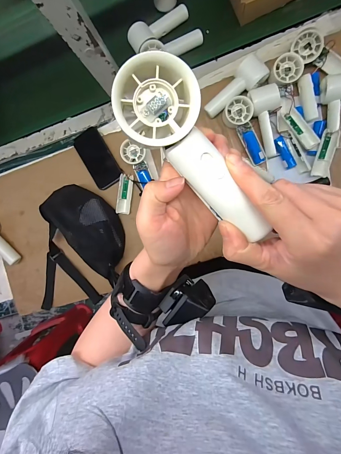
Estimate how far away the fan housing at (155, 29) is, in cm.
59.6
